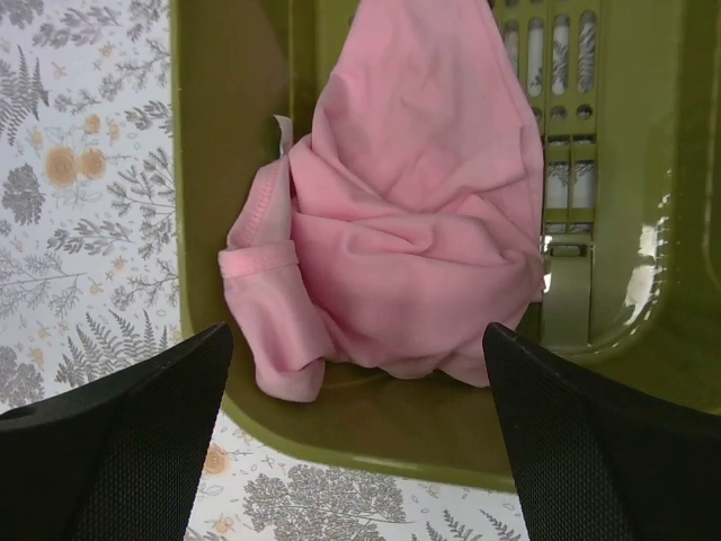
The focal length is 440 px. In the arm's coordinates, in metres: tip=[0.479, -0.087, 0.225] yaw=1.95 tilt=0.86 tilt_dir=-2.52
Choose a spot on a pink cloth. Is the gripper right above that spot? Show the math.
Pink cloth: at (409, 225)
Where the gripper would land: (408, 302)
Gap right in the image ≈ 0.000 m
Gap up in the image ≈ 0.042 m
Image right, in the arm's axes = (cos(yaw), sin(yaw)) = (cos(1.95), sin(1.95)) = (-0.370, 0.929)
Image up, in the arm's axes = (-sin(yaw), cos(yaw)) = (-0.929, -0.370)
Move = gap right × image right + gap up × image up = 0.000 × (-0.370, 0.929) + 0.042 × (-0.929, -0.370) = (-0.039, -0.016) m
Target = tip + move = (0.479, -0.087) + (-0.039, -0.016) = (0.440, -0.103) m
Length of the move = √((-0.039)² + (-0.016)²) = 0.042 m
Lined up (within 0.02 m)? 0.042 ≥ 0.02, so no
